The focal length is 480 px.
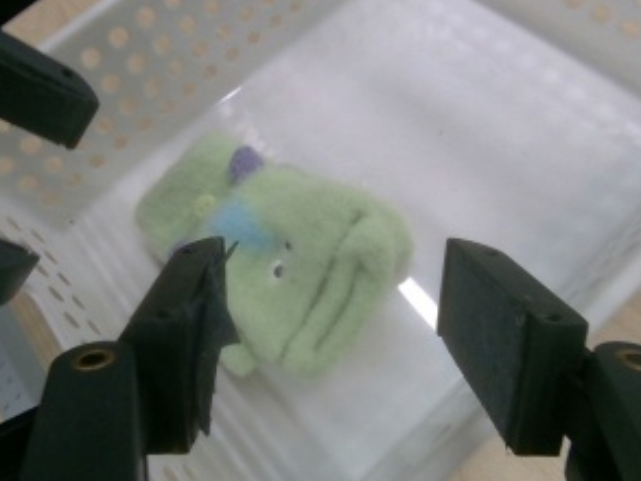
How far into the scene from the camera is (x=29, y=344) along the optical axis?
0.491 feet

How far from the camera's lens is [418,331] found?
0.208 meters

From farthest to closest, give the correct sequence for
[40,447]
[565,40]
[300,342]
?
1. [565,40]
2. [300,342]
3. [40,447]

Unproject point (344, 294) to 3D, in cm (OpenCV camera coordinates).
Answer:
(0.8, 1.9, 16.7)

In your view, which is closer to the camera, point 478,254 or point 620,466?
point 620,466

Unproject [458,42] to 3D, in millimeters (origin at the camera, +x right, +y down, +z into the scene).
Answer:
(74, -107, 260)

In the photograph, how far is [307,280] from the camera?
171 mm

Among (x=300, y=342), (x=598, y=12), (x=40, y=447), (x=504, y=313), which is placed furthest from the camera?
(x=598, y=12)

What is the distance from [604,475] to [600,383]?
12 millimetres

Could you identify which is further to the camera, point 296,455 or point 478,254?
point 296,455

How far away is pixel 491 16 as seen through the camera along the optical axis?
0.263m

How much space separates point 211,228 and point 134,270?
7.1 cm

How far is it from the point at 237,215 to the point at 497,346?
12.4cm

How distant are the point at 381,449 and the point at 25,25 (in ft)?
1.130

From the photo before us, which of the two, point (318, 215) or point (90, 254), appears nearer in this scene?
point (318, 215)

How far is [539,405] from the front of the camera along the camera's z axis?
0.245 feet

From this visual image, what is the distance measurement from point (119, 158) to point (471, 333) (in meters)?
0.216

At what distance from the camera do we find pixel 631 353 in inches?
2.77

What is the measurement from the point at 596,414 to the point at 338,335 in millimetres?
105

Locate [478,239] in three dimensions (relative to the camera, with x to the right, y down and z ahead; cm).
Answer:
(7.1, -0.1, 22.0)

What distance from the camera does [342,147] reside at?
24.7 centimetres

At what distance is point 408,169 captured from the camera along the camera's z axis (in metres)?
0.238

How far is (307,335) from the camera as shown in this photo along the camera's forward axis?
16.6 centimetres
